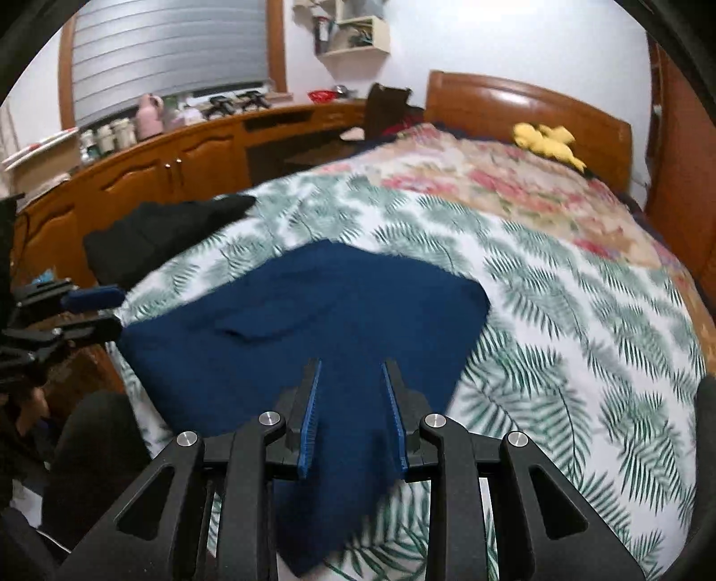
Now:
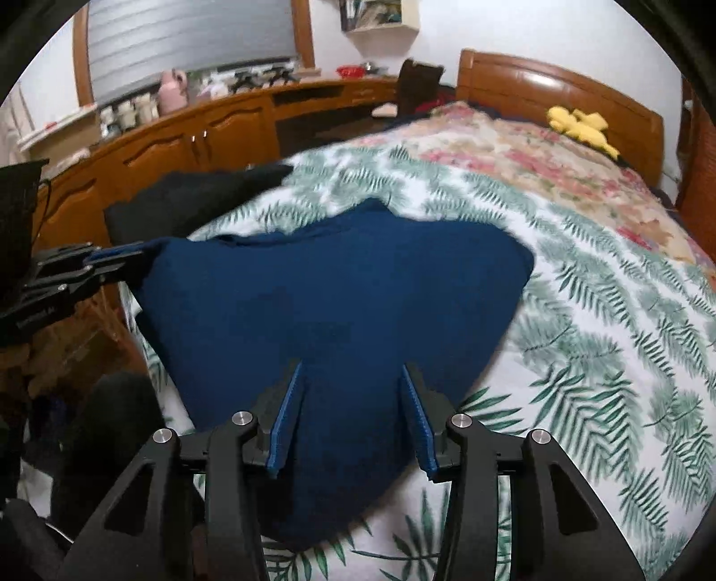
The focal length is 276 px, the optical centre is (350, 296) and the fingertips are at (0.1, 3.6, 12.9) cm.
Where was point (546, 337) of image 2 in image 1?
[483, 353]
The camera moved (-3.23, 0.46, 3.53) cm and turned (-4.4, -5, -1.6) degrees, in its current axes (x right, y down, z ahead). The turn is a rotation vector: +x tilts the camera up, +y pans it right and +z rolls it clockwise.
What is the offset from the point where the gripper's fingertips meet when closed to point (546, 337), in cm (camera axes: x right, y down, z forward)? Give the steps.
Same point in image 1: (483, 353)
Lens distortion: too large to triangulate
Estimated depth ~ 22.4 cm
Right of the camera ~ 19.8 cm
Down from the camera ~ 4.1 cm
Offset = (right, down, depth) - fingertips = (19.8, 4.1, 22.4) - (0.1, 3.6, 12.9) = (19.7, 0.5, 9.5) cm
Between the fingers? no
